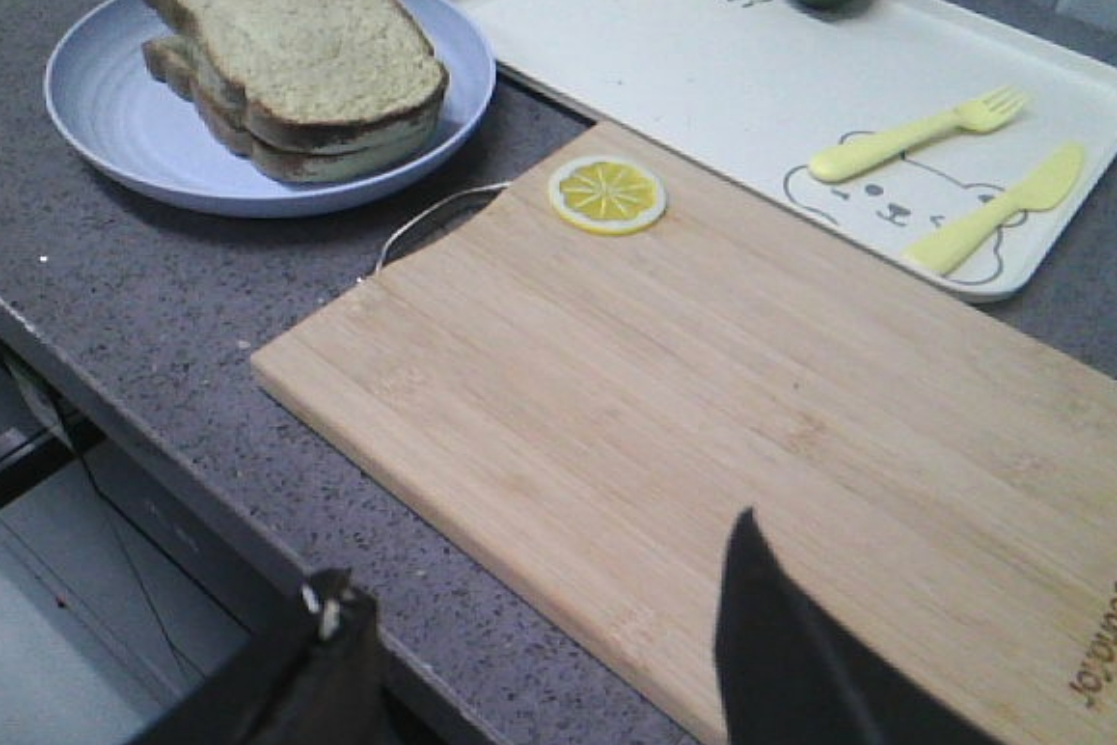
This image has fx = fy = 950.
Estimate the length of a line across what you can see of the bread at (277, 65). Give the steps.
True size ≈ 14.6 cm
Endpoints: (166, 80), (431, 46)
Size in the image = √((431 - 166)² + (80 - 46)²) = 267 px
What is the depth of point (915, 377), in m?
0.395
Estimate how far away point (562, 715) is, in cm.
30.7
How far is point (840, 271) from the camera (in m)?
0.437
